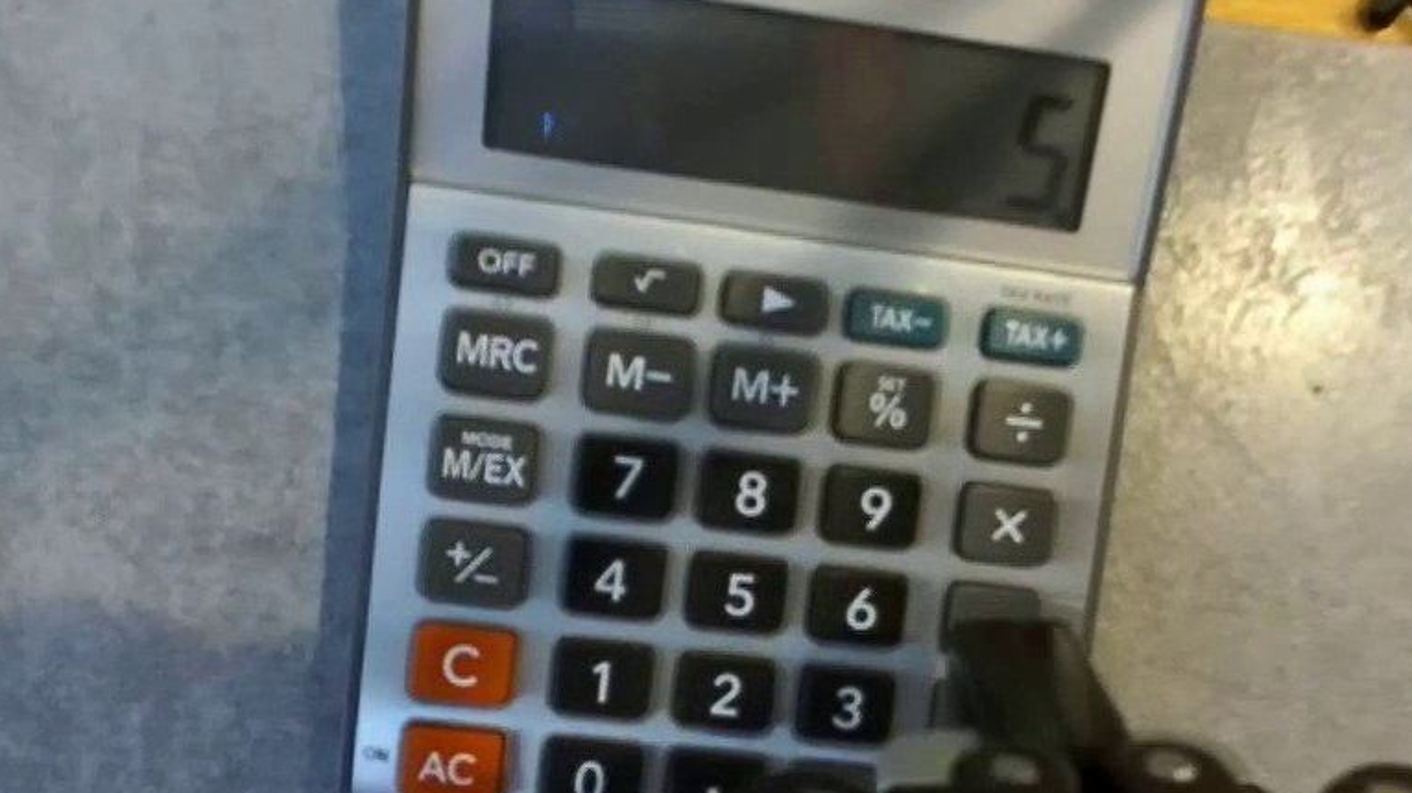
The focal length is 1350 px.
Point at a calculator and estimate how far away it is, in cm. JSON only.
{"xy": [741, 447], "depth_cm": 18.7}
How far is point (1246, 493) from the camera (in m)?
0.210
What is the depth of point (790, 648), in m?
0.191
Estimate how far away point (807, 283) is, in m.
0.183
